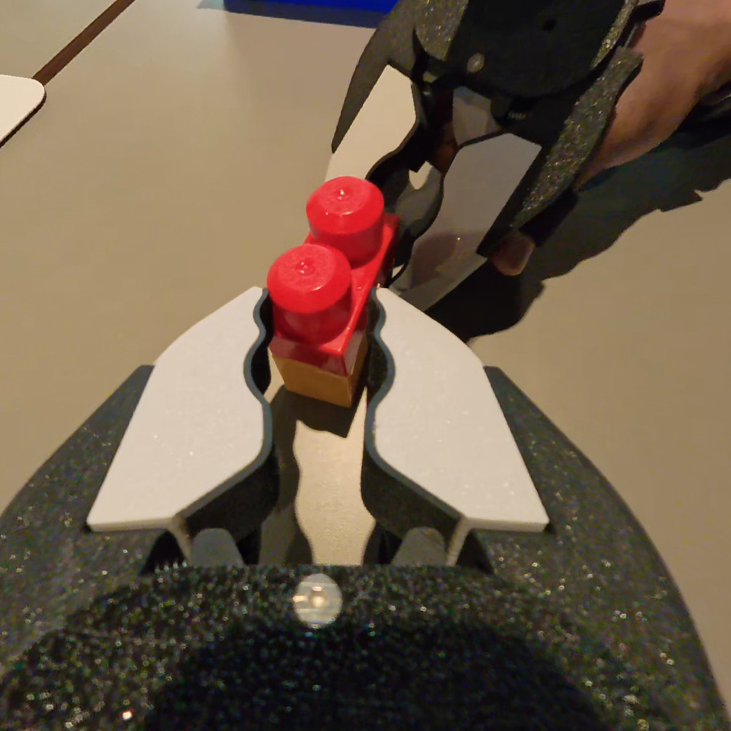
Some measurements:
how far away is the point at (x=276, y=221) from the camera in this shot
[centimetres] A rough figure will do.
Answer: 22 centimetres.
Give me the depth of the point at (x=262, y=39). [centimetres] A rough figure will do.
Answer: I'd say 30 centimetres.
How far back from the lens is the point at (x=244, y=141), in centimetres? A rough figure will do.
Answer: It's 25 centimetres away.
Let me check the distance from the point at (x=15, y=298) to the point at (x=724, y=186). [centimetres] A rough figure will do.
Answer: Around 40 centimetres, point to point.
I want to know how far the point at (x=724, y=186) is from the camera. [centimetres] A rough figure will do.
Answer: Close to 23 centimetres.
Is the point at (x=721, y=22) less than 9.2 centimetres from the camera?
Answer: no
